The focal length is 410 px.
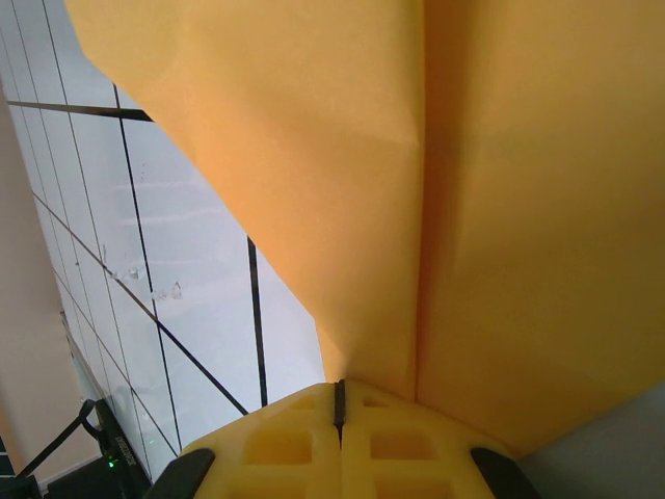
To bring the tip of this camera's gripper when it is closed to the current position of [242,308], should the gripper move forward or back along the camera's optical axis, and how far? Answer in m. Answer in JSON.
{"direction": "forward", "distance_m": 0.034}

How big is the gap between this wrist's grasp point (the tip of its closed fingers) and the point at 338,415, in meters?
0.020

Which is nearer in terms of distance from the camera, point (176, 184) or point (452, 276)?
point (452, 276)

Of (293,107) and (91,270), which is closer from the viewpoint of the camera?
(293,107)

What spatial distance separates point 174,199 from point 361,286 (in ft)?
0.321

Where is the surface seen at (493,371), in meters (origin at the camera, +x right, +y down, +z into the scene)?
(0.026, 0.019, 0.066)

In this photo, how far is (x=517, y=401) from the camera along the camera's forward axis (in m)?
0.064

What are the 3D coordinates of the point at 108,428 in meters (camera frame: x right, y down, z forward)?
(-0.237, 0.185, 0.430)

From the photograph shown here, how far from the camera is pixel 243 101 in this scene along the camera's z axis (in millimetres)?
80

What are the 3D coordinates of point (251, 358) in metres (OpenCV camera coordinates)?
(-0.026, 0.033, 0.131)

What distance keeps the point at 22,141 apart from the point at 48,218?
3.70 inches

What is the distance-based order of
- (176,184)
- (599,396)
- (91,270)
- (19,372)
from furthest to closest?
(19,372) → (91,270) → (176,184) → (599,396)

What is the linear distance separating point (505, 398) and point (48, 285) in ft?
2.152

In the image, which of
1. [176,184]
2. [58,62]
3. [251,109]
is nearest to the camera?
[251,109]

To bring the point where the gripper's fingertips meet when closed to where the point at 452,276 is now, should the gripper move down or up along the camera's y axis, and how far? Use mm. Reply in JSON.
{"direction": "up", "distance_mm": 31}

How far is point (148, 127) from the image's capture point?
15.0 centimetres

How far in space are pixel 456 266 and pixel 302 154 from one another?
0.034 metres

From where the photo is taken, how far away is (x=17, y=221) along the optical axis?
1.692ft

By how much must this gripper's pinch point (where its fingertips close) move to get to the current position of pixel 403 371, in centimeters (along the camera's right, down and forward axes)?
(1.2, -1.2, -1.4)

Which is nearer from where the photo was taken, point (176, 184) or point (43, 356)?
point (176, 184)

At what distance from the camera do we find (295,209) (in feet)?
0.270

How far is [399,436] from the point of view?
0.070 m

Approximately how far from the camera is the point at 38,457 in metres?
0.389

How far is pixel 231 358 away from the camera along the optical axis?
0.145 metres

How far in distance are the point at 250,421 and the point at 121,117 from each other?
0.494 feet

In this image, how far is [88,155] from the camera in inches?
9.05
